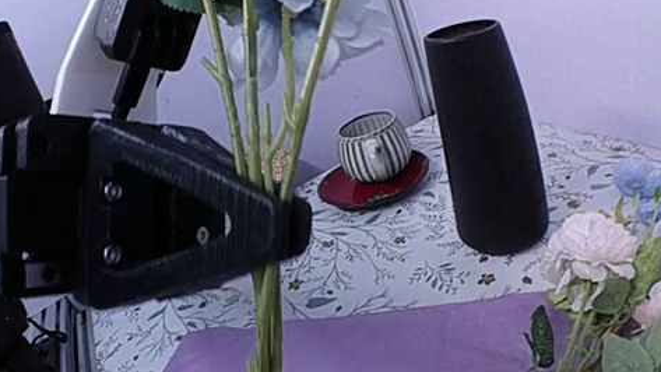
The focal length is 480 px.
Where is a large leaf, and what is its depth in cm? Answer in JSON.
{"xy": [629, 371], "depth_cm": 22.0}
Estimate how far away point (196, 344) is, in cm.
48.8
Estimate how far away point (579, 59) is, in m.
0.518
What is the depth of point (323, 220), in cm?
62.6
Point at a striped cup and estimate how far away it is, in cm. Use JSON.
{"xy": [375, 146], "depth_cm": 57.7}
